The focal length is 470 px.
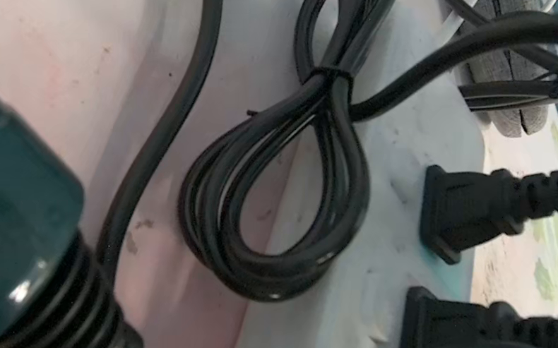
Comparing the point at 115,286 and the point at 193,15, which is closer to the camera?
the point at 115,286

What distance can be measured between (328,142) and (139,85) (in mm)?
51

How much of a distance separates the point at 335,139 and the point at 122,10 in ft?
0.201

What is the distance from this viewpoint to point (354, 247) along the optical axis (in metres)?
0.133

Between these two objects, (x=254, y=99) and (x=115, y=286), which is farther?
(x=254, y=99)

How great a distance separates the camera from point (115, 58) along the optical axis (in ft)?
0.331

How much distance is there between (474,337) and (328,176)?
57 mm

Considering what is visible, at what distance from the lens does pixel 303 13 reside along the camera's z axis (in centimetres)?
14.6

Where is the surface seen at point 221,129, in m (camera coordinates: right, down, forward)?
(-0.016, -0.011, 0.123)

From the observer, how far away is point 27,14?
0.086m

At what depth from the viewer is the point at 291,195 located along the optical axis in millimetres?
132

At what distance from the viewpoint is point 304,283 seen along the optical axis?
0.379 feet

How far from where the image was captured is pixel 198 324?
0.365ft

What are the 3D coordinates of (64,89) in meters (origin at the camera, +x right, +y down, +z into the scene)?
(-0.044, -0.016, 0.091)

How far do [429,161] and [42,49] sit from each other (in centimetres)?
13.6

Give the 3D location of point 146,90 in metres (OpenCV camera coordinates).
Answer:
(-0.031, -0.018, 0.107)

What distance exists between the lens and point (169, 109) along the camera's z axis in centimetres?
10.3

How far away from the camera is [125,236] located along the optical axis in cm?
9.3

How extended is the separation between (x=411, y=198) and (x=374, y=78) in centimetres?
3.9

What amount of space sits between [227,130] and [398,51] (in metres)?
0.073
